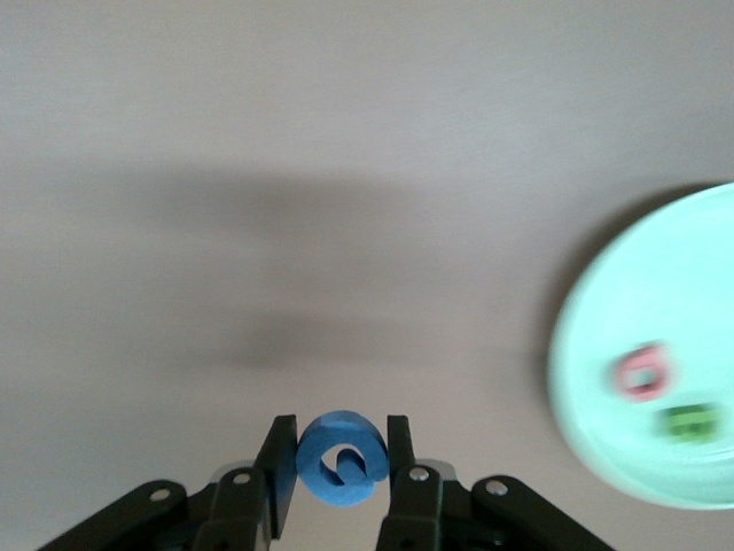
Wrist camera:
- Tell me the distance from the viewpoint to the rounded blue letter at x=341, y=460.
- It's 15.1 centimeters away.
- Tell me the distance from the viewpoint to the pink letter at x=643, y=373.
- It's 26.9 centimeters away.
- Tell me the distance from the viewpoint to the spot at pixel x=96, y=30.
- It's 24.5 centimeters away.
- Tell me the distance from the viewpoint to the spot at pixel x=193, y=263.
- It's 27.4 centimeters away.
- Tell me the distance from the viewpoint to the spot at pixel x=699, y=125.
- It's 24.3 centimeters away.
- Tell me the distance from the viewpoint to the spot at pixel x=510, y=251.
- It's 26.3 centimeters away.
